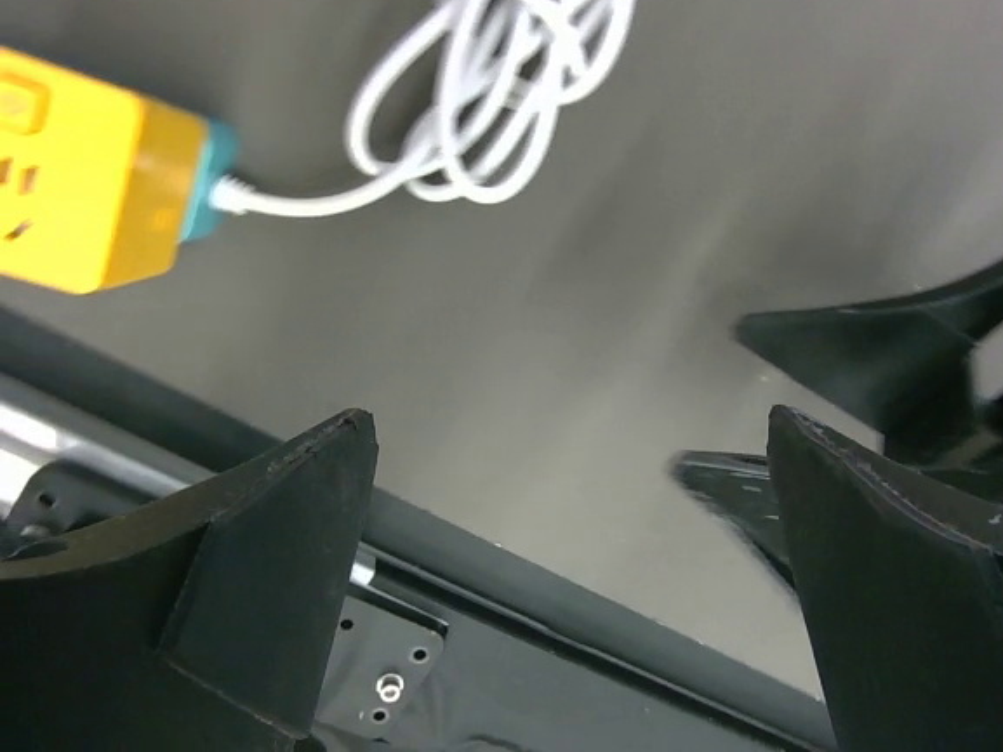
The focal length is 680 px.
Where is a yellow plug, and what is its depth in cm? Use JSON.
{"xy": [70, 181], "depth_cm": 19.3}
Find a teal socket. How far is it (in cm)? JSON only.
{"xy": [200, 221], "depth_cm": 26.8}
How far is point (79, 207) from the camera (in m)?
0.195
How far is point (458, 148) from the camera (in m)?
0.273
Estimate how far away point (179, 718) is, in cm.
7.7
